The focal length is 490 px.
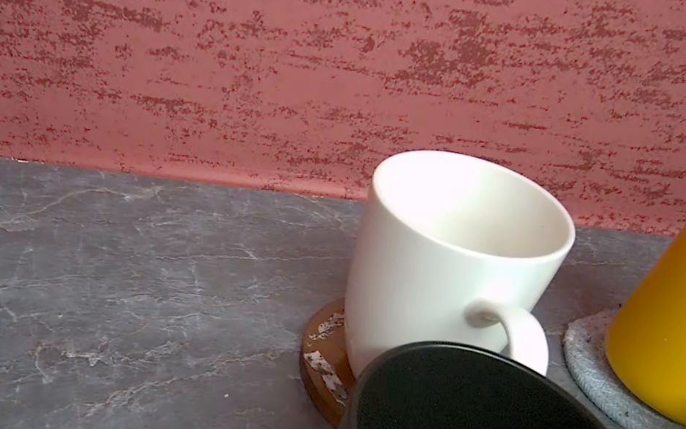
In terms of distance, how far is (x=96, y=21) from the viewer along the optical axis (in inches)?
15.02

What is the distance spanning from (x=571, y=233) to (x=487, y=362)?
0.072 meters

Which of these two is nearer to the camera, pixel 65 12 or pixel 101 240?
pixel 101 240

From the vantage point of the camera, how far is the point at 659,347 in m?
0.298

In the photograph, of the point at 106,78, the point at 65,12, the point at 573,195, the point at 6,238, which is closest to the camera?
the point at 6,238

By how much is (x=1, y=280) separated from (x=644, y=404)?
1.281ft

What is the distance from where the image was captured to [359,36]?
0.418 metres

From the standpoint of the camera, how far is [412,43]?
427 mm

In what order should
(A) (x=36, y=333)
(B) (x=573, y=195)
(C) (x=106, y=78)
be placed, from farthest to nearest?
(B) (x=573, y=195) → (C) (x=106, y=78) → (A) (x=36, y=333)

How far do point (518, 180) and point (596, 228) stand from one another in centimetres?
32.0

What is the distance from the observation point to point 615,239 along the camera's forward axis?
19.18 inches

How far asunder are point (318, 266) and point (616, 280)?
23.2 cm

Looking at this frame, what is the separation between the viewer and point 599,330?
363 millimetres

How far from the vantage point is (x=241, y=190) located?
0.424 meters

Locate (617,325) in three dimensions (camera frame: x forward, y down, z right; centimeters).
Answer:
(32.9, 6.5, 15.6)

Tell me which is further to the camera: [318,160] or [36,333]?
[318,160]

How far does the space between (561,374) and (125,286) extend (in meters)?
0.278

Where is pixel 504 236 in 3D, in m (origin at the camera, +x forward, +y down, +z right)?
(0.259, 0.012, 0.073)

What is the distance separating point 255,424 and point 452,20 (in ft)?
1.042

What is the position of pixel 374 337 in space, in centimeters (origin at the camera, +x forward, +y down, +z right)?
(23.1, 5.3, 1.3)

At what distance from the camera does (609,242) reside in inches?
18.97

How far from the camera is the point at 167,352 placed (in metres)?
0.264
